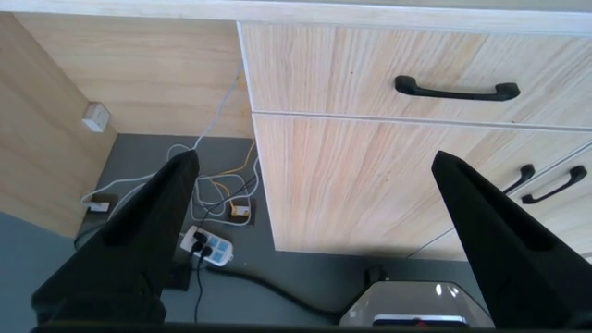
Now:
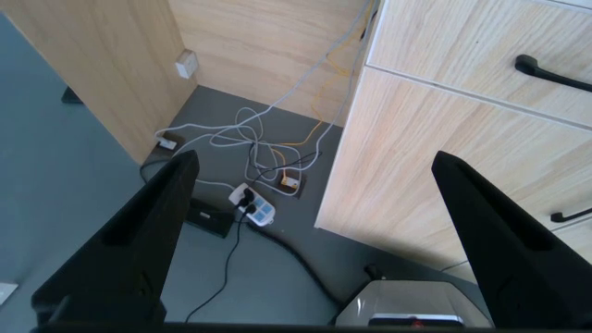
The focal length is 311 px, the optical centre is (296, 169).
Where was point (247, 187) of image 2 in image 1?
[197, 229]
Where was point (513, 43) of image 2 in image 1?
[386, 67]
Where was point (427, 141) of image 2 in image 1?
[345, 164]
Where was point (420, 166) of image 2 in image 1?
[349, 184]
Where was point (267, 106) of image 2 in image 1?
[197, 138]
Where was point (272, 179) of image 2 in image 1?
[221, 213]
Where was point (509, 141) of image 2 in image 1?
[420, 147]
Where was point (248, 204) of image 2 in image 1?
[202, 247]
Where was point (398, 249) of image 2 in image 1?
[361, 250]
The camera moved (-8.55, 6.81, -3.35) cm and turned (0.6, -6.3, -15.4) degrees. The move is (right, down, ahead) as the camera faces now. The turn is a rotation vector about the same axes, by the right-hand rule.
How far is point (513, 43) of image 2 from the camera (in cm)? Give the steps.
Match in image 1: (386, 67)
Lens distortion: small
With the camera's turn undone = (386, 67) rotated by (-0.6, 6.3, 15.4) degrees = (449, 100)
Parallax in x = 449 - 513 = -64 px
Pixels from centre = 449 - 296 = 153 px
Depth = (focal length × move right - pixels from centre × move ahead) / parallax = (311 × (-8.55) - 153 × (-3.35)) / (-64) = (-2659.05 - (-512.55)) / (-64) = -2146.5 / (-64) = 33.5 cm
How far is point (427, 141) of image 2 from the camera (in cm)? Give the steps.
Match in image 1: (345, 164)
Lens distortion: small
With the camera's turn undone = (345, 164) rotated by (-0.6, 6.3, 15.4) degrees = (380, 185)
Parallax in x = 380 - 427 = -47 px
Pixels from centre = 380 - 296 = 84 px
Depth = (focal length × move right - pixels from centre × move ahead) / parallax = (311 × (-8.55) - 84 × (-3.35)) / (-47) = (-2659.05 - (-281.4)) / (-47) = -2377.65 / (-47) = 50.6 cm
